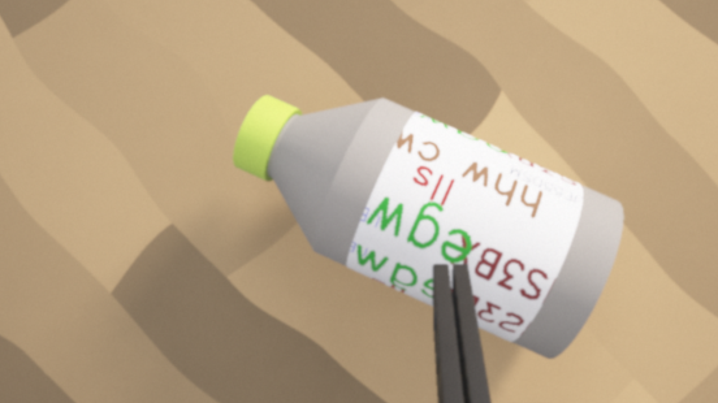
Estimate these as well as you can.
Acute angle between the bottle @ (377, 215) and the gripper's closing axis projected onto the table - 25 degrees
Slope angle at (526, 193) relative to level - 29 degrees
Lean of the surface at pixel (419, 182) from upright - 85 degrees
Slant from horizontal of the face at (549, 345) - 61 degrees
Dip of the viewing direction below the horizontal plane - 81 degrees
